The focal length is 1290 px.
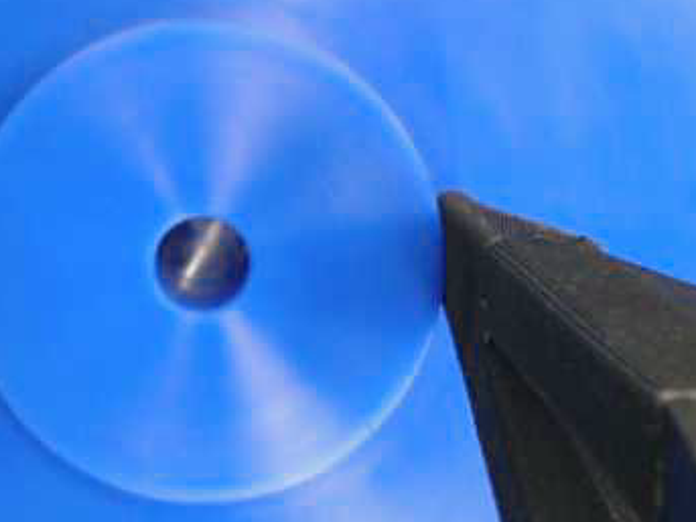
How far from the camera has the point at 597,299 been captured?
0.121m

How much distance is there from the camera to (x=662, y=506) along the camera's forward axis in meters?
0.099

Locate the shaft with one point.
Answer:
[203,261]

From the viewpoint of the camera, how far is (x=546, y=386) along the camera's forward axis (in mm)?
123

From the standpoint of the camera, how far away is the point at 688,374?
103mm

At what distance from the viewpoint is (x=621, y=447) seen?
0.346ft

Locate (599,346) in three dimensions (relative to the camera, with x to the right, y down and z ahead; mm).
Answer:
(21, 7, 110)

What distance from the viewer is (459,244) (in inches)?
5.83

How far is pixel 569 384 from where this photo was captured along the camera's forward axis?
0.381ft

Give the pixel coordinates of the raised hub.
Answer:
(203, 395)

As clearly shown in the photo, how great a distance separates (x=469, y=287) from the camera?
145 mm
